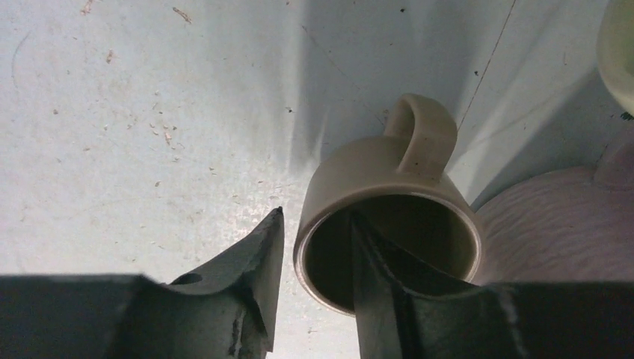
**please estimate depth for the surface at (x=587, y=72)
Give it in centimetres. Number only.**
12.6

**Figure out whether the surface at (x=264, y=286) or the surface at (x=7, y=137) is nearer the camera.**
surface at (x=264, y=286)

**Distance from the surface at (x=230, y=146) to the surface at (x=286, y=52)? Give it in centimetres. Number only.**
5.1

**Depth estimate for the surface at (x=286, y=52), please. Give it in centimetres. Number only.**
12.7

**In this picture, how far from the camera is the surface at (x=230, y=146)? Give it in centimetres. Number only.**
15.1

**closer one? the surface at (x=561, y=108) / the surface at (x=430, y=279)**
surface at (x=430, y=279)

